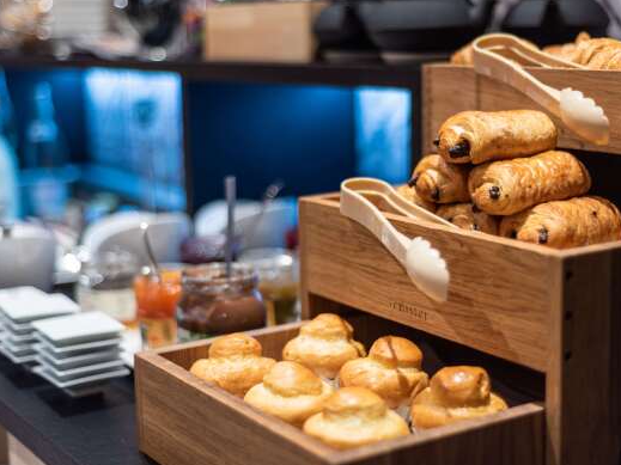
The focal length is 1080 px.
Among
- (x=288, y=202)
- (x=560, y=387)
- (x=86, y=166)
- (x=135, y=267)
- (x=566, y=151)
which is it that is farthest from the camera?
(x=86, y=166)

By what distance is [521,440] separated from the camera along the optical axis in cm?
94

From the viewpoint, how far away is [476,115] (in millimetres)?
1069

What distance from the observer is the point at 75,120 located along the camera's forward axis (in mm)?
4179

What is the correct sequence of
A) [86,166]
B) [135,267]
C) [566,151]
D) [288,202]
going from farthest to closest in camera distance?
[86,166]
[288,202]
[135,267]
[566,151]

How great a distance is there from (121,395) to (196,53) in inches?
57.3

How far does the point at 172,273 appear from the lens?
1.68m

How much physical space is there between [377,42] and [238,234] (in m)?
0.48

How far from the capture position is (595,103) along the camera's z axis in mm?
1088

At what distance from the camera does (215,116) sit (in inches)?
104

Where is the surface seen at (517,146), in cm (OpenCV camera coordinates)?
(20, -9, 106)

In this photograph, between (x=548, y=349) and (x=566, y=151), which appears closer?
(x=548, y=349)

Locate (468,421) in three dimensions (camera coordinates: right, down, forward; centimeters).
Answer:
(13, 16, 92)

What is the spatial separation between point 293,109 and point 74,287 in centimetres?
80

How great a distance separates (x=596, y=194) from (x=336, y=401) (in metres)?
0.46

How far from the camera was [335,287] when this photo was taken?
124 cm

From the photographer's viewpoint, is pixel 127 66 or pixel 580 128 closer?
pixel 580 128

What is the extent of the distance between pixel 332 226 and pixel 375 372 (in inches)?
9.4

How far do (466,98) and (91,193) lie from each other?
113 inches

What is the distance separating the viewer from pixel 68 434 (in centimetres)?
130

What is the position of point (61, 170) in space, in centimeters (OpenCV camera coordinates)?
(-91, -23, 398)

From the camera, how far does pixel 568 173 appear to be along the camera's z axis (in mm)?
1057

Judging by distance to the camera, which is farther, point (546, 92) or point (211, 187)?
point (211, 187)
